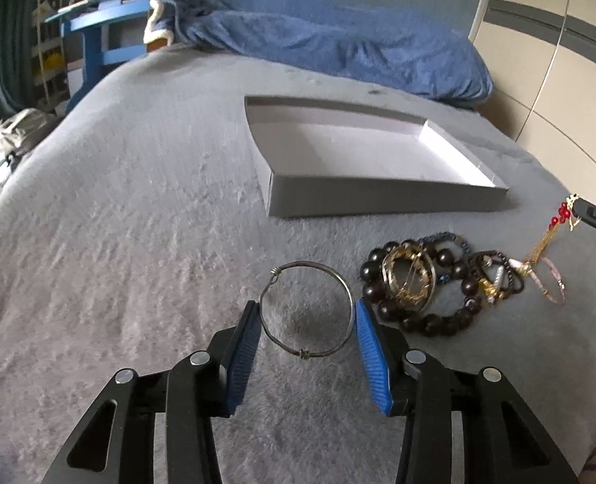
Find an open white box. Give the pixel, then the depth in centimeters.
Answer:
(378, 203), 20.2 centimeters

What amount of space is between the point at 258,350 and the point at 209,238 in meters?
0.081

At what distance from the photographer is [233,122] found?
30.2 cm

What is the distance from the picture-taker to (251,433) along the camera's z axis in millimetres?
92

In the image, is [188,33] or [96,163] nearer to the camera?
[96,163]

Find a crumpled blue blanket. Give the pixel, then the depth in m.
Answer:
(352,52), 0.768 m

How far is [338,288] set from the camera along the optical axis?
0.518 ft

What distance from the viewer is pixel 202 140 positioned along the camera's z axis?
0.259 meters

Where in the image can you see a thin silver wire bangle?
(306, 310)

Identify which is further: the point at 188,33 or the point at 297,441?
the point at 188,33

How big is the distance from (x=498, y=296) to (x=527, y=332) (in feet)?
0.146

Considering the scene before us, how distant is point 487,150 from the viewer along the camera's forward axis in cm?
48.4

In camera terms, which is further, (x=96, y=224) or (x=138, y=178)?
(x=138, y=178)

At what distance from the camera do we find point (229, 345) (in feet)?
0.283

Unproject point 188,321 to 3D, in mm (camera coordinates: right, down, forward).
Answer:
(-57, 41, 126)

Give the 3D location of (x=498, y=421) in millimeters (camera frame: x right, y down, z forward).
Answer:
(50, 46, 41)

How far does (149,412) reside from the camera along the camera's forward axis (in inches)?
2.26

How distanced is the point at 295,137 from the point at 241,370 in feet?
0.877

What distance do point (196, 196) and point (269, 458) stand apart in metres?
0.180

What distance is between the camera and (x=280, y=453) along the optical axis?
0.285 ft
